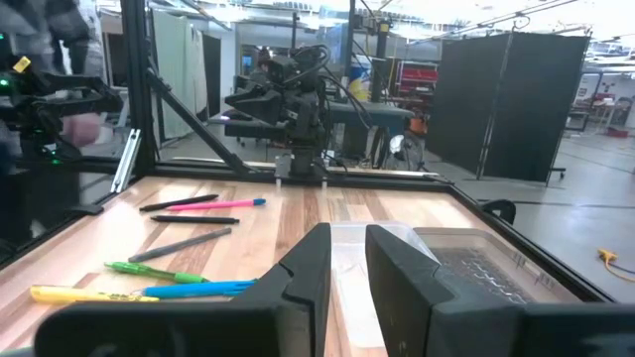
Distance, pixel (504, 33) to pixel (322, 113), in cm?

approximately 387 cm

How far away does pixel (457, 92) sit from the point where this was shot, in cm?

approximately 421 cm

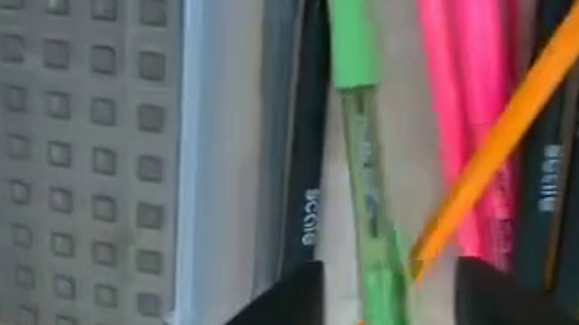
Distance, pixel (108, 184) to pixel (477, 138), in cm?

approximately 12 cm

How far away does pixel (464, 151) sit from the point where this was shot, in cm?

approximately 16 cm

